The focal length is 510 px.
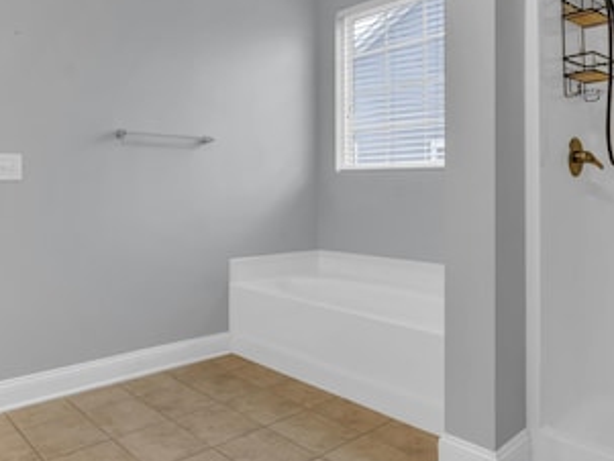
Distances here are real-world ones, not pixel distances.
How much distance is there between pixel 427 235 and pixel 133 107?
1.83 m

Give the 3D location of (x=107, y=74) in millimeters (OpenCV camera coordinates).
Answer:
(-1004, -783, 2335)

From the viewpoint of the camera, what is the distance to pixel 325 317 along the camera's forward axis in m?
2.66

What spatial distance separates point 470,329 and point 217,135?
1.68 meters

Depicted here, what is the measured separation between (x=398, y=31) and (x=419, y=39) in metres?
0.16

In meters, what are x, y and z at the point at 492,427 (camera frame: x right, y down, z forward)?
(0.56, 0.63, 1.96)

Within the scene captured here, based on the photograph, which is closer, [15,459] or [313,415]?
[15,459]

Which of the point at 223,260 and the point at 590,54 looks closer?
the point at 590,54

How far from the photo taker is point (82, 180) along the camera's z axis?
2285 mm

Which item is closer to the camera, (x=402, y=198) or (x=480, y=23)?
(x=480, y=23)

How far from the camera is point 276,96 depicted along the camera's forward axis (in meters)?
3.32

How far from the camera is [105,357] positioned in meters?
2.46

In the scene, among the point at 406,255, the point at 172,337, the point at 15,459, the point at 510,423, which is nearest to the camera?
the point at 15,459

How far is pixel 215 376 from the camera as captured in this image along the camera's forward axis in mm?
2732

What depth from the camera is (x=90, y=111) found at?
228 cm

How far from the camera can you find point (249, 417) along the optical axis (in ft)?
7.57

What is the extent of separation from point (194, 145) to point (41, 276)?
1.12 m

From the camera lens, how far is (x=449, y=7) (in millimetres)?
1939

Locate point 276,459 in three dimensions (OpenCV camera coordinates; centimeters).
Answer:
(-14, 83, 199)

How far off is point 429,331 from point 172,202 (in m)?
1.38

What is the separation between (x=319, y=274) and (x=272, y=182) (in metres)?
0.74

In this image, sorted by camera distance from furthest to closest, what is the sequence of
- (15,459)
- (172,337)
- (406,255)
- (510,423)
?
(406,255) > (172,337) > (510,423) > (15,459)

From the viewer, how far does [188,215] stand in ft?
9.25
